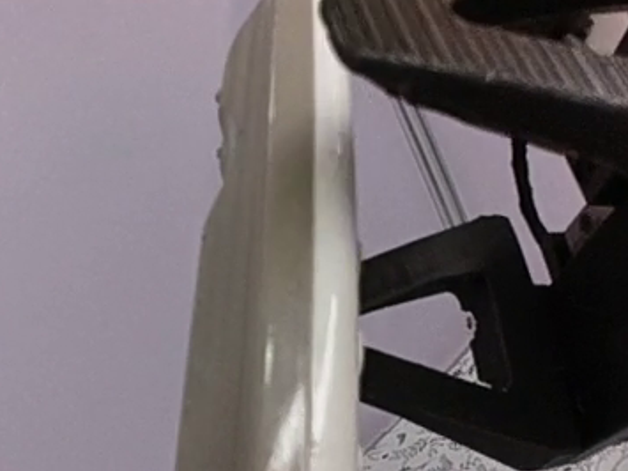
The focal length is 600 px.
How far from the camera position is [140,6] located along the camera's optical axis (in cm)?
67.3

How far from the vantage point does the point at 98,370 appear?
589 millimetres

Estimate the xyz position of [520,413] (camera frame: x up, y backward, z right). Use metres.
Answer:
(-0.040, -0.130, 0.048)

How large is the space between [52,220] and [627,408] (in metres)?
0.575

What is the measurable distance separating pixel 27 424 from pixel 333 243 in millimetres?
571

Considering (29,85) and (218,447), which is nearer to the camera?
(218,447)

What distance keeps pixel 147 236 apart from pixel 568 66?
24.45 inches

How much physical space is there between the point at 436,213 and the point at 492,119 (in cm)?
91.3

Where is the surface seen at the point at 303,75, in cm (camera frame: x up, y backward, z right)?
(2.4, -9.1, -0.1)

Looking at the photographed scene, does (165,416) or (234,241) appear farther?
(165,416)

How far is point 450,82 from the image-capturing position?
64mm

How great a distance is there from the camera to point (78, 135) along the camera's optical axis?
60.8 centimetres

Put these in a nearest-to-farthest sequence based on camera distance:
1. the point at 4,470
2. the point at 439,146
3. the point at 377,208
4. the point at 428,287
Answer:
the point at 428,287, the point at 4,470, the point at 377,208, the point at 439,146

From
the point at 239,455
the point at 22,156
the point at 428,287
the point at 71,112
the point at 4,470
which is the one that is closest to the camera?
the point at 239,455

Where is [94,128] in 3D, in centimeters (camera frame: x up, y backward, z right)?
(11.9, -62.1, -23.7)

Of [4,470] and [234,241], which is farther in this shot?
[4,470]

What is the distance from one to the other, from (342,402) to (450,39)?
0.142 feet

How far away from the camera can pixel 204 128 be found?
0.709 m

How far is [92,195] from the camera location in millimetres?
612

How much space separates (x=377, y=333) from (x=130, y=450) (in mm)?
384

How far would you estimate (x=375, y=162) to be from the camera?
88.6 cm

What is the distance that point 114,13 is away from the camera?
64.9 centimetres

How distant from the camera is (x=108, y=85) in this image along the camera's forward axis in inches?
25.07
